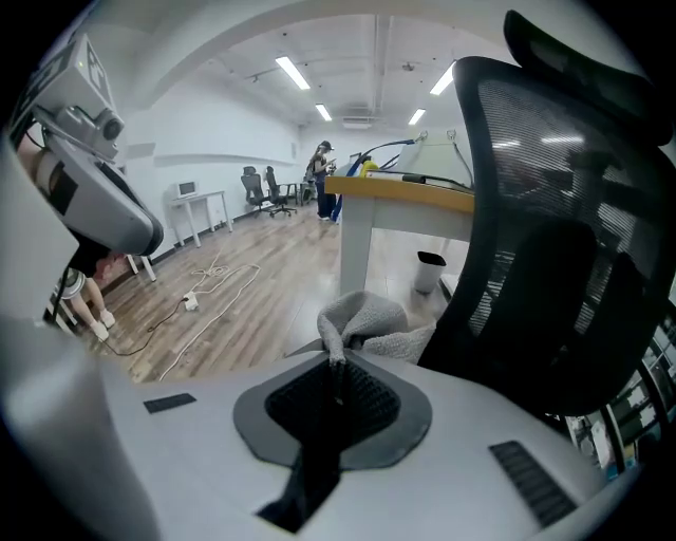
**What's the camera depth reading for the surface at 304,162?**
190.1 inches

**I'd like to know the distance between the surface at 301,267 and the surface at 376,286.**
29.0 inches

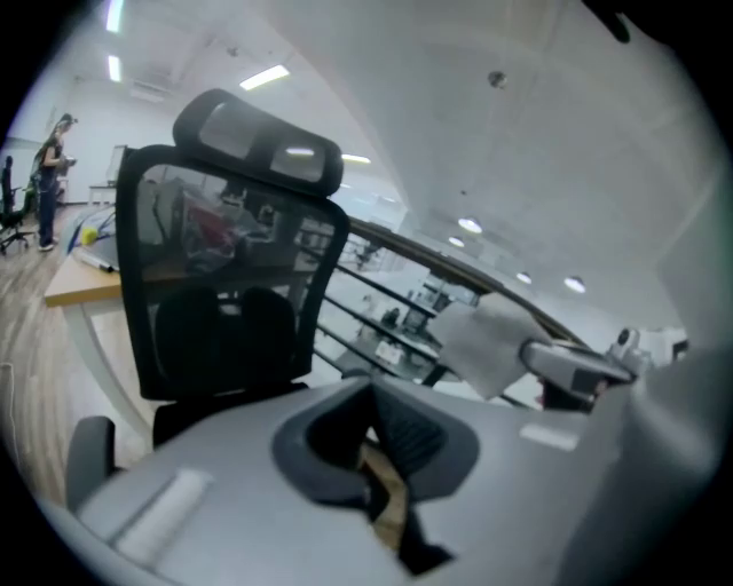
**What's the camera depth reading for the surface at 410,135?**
73.3 inches

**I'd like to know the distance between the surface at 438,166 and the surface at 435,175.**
12.6 inches

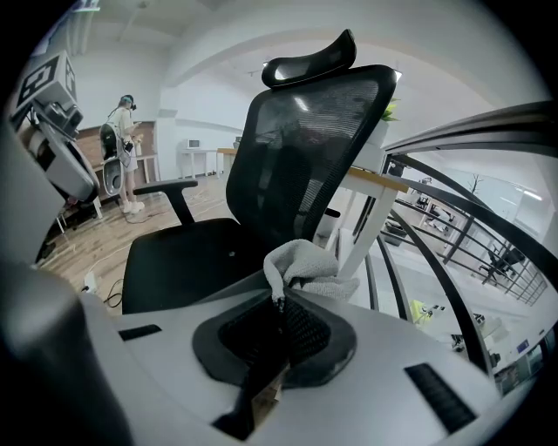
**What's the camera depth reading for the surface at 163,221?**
48.8 inches

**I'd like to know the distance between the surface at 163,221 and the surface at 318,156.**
68.9 inches

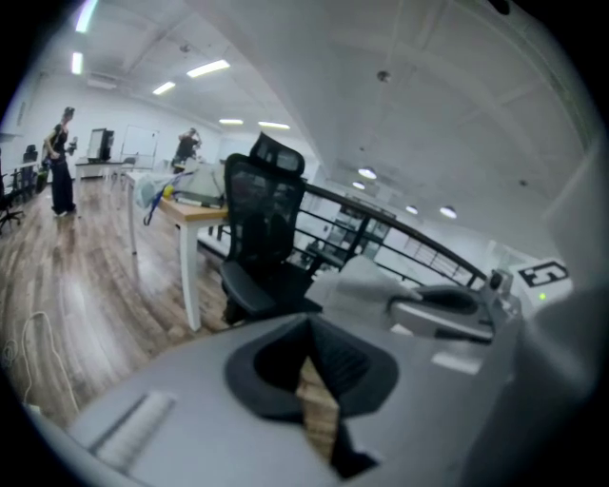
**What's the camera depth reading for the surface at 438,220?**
198.6 inches

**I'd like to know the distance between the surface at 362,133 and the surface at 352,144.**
24.2 inches

